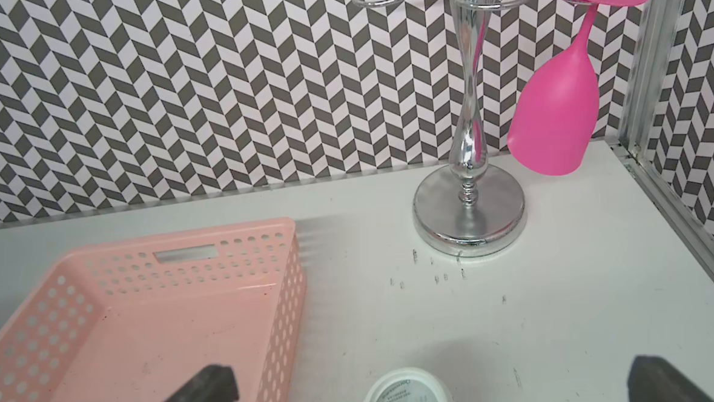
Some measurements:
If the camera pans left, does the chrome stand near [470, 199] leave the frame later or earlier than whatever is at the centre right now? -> Earlier.
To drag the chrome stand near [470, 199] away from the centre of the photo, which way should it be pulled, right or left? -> Right.
